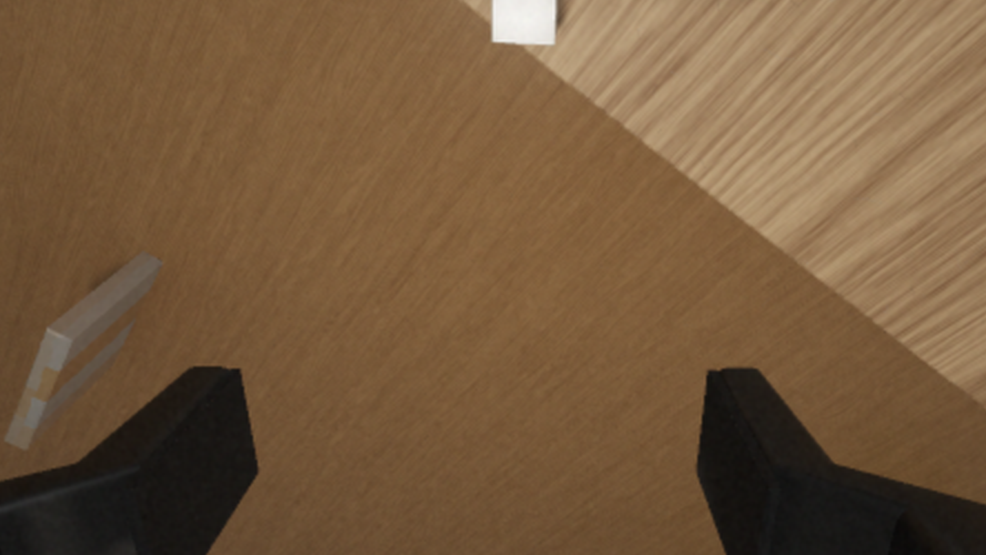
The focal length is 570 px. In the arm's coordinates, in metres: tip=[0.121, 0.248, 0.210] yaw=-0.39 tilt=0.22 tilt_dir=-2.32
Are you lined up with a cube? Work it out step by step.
Cube: pixel (525, 5)
Spot straight below the gripper: (557, 42)
Gap right in the picture ≈ -0.016 m
Gap up in the picture ≈ 0.027 m
Picture right, in the arm's axes = (cos(yaw), sin(yaw)) = (cos(-0.39), sin(-0.39)) = (0.925, -0.380)
Picture up, in the arm's axes = (-sin(yaw), cos(yaw)) = (0.380, 0.925)
Move = gap right × picture right + gap up × picture up = -0.016 × (0.925, -0.380) + 0.027 × (0.380, 0.925) = (-0.005, 0.031) m
New position = tip + move = (0.121, 0.248) + (-0.005, 0.031) = (0.116, 0.279) m
Distance to move = √((-0.005)² + 0.031²) = 0.031 m
Lined up (within 0.02 m)? 0.031 ≥ 0.02, so no
